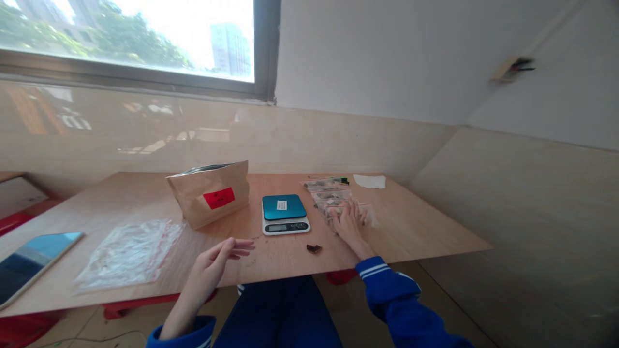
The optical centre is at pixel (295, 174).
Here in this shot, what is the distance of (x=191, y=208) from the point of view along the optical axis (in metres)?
0.38

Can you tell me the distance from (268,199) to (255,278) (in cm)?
26.4

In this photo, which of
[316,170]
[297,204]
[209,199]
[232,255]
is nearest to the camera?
[232,255]

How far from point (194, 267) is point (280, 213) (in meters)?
0.26

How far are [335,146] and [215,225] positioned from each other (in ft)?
1.94

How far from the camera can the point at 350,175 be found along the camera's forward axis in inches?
30.94

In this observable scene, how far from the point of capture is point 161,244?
1.175 ft

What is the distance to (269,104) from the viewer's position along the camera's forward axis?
0.54m

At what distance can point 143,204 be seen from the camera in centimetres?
47.1

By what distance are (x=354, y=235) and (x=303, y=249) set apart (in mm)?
135

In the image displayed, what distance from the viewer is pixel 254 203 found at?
0.53 metres

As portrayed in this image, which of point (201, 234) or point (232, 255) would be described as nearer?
point (232, 255)

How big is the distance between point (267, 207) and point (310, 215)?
14.6 cm

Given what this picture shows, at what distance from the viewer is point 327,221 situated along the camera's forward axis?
47.0 centimetres

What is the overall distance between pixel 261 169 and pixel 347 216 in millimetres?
418

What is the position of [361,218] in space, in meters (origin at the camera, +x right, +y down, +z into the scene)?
(0.179, 0.157, 0.417)

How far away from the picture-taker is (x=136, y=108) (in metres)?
2.06

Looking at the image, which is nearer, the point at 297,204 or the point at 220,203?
the point at 220,203

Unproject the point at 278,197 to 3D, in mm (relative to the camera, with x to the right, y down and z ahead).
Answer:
(-59, 104, 533)

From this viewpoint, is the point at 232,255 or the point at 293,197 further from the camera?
the point at 293,197

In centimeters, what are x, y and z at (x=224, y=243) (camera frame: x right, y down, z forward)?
(-12.3, 15.8, 26.7)

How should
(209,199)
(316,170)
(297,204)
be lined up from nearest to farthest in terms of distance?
(209,199)
(297,204)
(316,170)

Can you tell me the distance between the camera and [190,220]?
0.40 m
